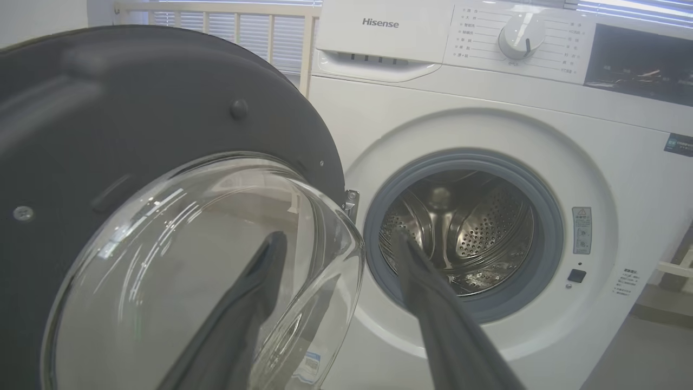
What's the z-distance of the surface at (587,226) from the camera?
0.389 meters.

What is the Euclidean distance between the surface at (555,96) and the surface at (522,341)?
0.412 meters.

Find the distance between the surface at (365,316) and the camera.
0.524 meters.

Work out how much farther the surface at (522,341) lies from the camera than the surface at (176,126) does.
0.294 meters.

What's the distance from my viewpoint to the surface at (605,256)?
0.390 meters.

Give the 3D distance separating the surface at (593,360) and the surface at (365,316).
0.392 meters.

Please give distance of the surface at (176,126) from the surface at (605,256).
0.568 meters.

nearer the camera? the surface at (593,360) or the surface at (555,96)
The surface at (555,96).

